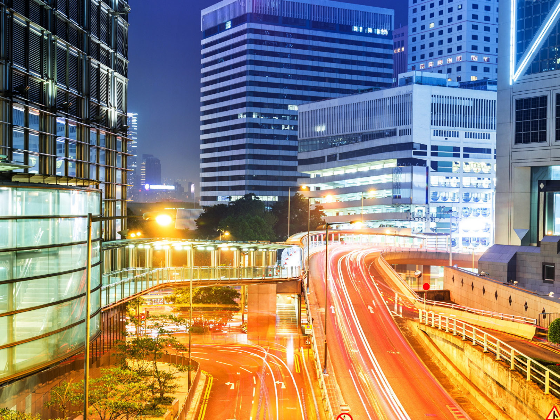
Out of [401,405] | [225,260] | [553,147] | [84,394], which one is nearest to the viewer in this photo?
[84,394]

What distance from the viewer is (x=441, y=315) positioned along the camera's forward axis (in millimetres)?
43692

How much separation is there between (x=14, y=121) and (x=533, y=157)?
62.2m

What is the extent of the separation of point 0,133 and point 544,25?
65261mm

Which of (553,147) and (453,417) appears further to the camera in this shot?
(553,147)

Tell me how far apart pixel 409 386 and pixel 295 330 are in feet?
92.0

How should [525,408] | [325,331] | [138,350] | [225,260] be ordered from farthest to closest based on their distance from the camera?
[225,260]
[325,331]
[138,350]
[525,408]

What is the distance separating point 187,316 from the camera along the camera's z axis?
66.2m

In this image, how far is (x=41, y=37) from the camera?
108ft

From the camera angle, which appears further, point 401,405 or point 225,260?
point 225,260

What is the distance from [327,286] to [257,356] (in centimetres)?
778

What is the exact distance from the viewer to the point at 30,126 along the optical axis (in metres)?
32.3

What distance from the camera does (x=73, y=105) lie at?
124 feet

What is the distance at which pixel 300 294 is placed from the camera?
61.0 m

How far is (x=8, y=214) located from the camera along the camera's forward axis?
21195 millimetres

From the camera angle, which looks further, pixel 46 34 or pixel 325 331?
pixel 325 331

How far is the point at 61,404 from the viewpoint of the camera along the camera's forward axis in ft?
93.1

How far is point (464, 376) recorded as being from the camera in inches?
1356

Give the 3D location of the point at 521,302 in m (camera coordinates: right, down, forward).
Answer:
(20.39, 7.83, 53.77)

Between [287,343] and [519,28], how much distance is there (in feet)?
160

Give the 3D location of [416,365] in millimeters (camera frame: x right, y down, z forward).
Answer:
(8239, 9414, 38986)

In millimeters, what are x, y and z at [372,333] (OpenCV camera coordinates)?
(6648, 8880, 46456)

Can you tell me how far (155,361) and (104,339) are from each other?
5796 mm
